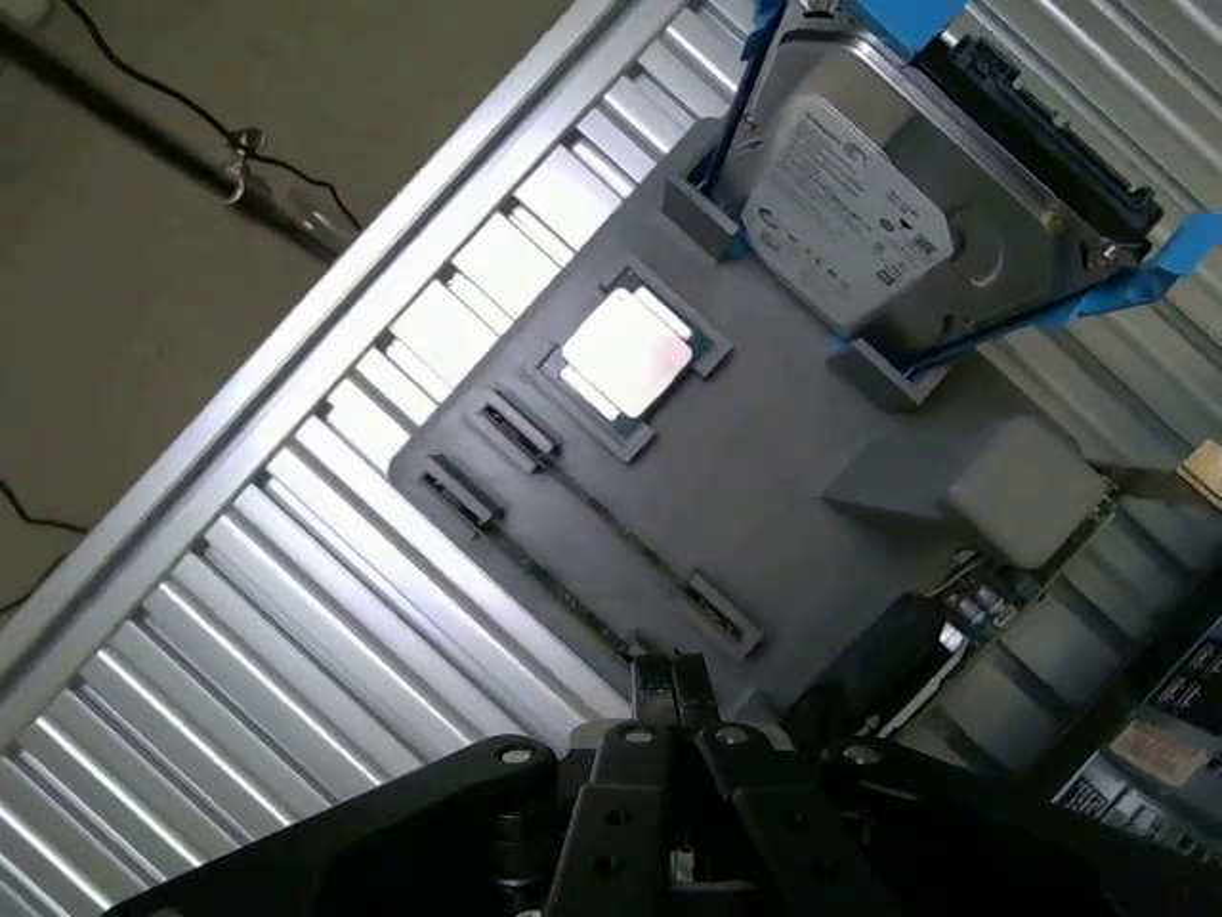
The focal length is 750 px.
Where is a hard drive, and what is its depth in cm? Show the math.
Location: (850, 191)
Endpoints: (771, 59), (1039, 306)
Size in the image = √((1039 − 771)² + (306 − 59)²) = 364 px
Actual size ≈ 9.6 cm
Distance from the camera = focal length × actual size ÷ size in the image = 750 × 9.6 ÷ 364 = 19.8 cm
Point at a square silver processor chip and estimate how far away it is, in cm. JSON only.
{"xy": [629, 354], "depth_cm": 30.0}
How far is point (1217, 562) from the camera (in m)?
0.308
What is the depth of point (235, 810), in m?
0.323
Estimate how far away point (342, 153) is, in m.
1.160
